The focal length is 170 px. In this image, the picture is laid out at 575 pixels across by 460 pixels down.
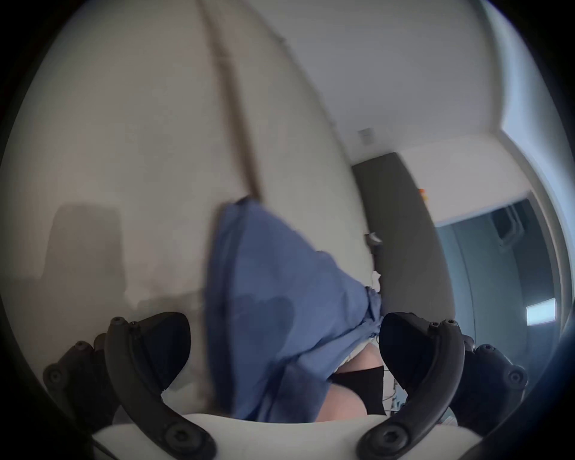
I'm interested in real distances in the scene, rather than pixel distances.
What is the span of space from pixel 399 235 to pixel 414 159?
0.820 m

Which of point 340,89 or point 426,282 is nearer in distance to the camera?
point 426,282

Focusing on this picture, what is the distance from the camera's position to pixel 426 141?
1116 millimetres

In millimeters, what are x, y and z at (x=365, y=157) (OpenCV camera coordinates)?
(767, -720, 1467)

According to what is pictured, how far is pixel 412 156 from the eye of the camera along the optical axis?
1.214 m

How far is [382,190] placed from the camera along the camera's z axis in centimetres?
120.5

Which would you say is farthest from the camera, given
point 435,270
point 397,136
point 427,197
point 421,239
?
point 397,136

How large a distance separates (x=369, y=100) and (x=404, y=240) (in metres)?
1.091

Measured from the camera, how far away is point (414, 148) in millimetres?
1227

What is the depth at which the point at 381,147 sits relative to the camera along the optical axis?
1331mm

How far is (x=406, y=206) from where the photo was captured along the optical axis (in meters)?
1.034

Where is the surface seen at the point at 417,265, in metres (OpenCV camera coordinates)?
(0.792, 0.210, 0.839)

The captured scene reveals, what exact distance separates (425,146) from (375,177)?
682 millimetres

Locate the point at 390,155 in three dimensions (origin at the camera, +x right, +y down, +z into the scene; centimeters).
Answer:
(95.4, -69.4, 129.5)

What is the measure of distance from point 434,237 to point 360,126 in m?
1.054

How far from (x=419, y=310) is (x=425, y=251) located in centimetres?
36.2

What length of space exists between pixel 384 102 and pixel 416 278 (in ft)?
4.287

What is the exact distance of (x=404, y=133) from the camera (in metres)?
1.133

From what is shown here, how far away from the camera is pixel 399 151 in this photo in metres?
1.306

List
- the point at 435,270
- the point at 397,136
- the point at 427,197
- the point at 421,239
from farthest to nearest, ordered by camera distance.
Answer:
the point at 397,136
the point at 427,197
the point at 421,239
the point at 435,270

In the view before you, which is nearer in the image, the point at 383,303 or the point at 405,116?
the point at 383,303

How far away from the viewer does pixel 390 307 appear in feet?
2.727
